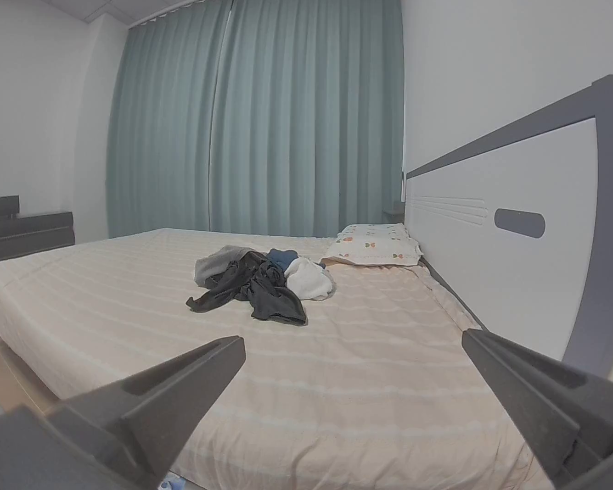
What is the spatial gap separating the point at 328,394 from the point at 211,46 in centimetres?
281.0

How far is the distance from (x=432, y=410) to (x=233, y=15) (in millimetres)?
3044

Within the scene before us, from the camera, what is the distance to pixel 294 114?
5.967 feet

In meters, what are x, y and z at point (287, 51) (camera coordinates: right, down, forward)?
(-0.229, -1.686, 1.706)

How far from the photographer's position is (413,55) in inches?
44.69

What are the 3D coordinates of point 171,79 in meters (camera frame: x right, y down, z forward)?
(-1.475, -1.646, 1.992)

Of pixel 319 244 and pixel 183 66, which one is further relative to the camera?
pixel 183 66

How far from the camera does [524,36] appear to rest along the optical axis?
0.209 meters

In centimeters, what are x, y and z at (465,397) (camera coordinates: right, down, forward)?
(23.5, 24.7, 28.6)

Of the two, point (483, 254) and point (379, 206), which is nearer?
point (483, 254)

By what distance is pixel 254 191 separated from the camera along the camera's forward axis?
2032 millimetres

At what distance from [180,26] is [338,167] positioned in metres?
2.443

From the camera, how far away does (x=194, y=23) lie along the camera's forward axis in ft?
5.961

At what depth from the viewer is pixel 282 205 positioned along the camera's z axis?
2.001 meters

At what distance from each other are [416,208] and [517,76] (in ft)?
2.929

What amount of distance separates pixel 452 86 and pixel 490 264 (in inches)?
24.69

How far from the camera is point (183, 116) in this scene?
2.037 meters

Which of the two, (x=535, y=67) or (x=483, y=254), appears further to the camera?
(x=483, y=254)

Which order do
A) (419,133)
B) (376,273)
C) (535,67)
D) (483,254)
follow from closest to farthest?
(535,67) → (483,254) → (376,273) → (419,133)

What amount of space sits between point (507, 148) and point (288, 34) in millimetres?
2242

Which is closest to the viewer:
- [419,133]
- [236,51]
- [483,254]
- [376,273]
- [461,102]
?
[483,254]

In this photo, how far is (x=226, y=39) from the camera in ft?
5.837

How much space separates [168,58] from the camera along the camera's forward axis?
77.10 inches
